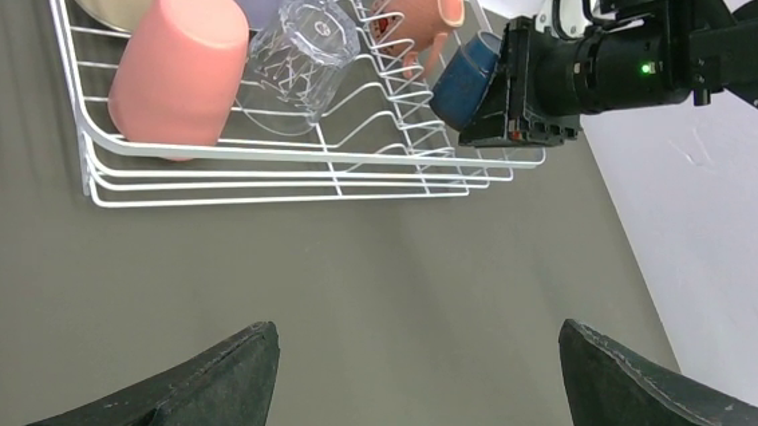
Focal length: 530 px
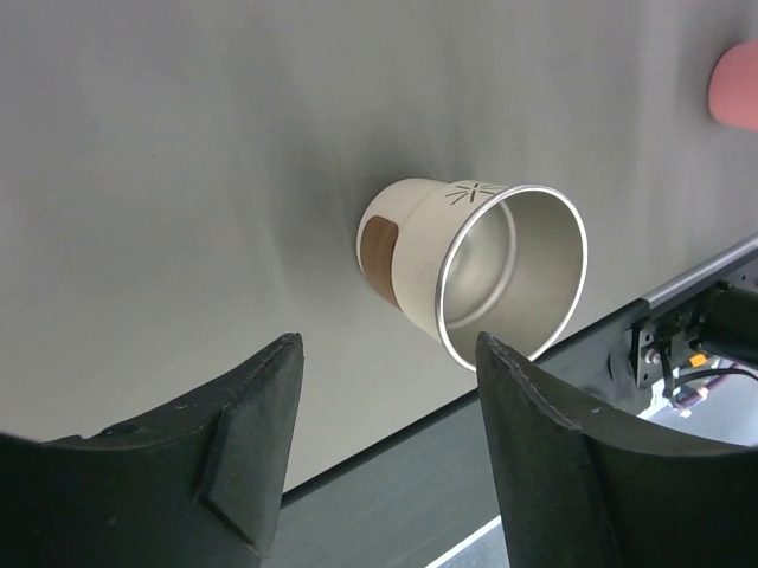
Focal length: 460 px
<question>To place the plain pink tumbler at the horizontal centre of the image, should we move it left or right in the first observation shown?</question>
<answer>right</answer>
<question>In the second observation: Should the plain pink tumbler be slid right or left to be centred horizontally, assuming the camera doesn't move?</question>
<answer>left</answer>
